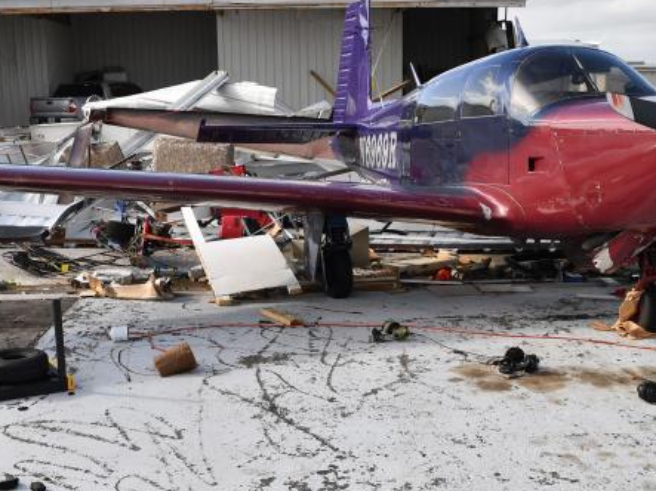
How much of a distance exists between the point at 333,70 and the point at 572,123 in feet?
50.1

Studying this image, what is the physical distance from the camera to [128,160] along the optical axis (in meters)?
16.5

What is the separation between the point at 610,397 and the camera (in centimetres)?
555

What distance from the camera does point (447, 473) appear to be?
14.2 feet

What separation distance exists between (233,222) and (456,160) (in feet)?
11.5

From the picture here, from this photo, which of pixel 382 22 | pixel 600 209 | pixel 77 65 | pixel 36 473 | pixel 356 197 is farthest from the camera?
pixel 77 65

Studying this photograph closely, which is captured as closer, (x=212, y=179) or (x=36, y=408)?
(x=36, y=408)

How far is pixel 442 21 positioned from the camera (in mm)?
26992

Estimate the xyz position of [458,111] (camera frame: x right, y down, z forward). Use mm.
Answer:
(1224, -1252, 8430)

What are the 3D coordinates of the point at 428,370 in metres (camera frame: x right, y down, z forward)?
(0.71, 0.89, 6.16)

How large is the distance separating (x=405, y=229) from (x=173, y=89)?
6.79 metres

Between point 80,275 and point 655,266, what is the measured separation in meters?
5.82

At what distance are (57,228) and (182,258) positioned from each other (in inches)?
81.5

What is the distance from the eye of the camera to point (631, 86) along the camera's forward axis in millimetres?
7597

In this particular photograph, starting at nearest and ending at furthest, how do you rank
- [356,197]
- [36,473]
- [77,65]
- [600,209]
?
[36,473]
[600,209]
[356,197]
[77,65]

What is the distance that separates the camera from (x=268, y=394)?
5.62m

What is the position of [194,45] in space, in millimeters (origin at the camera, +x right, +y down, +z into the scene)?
(-4195, -6237, 27829)

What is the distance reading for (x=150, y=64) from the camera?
28.2 meters

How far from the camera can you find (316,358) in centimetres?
647

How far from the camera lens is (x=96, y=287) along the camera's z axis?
8.83 metres

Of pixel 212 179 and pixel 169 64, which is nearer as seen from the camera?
pixel 212 179

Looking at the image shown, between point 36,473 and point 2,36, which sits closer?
point 36,473

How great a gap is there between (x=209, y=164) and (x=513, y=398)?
10764 mm
